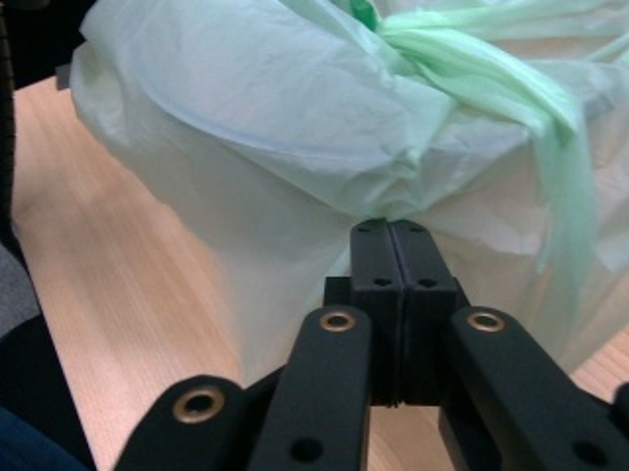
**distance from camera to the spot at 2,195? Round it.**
~32 cm

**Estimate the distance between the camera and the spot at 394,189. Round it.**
~11 cm

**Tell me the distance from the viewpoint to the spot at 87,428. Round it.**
~22 cm

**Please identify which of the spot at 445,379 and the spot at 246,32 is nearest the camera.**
The spot at 445,379

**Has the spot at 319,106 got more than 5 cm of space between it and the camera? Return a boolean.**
True

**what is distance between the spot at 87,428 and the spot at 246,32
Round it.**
~21 cm

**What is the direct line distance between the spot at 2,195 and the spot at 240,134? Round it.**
~29 cm

